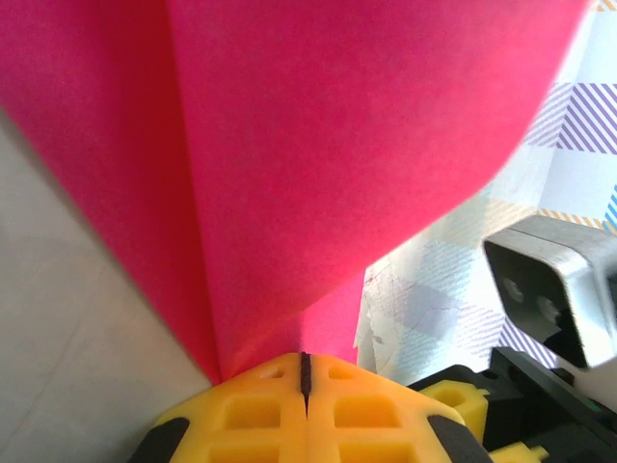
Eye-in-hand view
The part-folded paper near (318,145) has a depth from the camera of seven centimetres.
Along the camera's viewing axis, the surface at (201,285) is six centimetres out.
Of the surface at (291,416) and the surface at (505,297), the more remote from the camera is the surface at (505,297).
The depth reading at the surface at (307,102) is seven centimetres.
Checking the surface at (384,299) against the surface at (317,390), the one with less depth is the surface at (317,390).
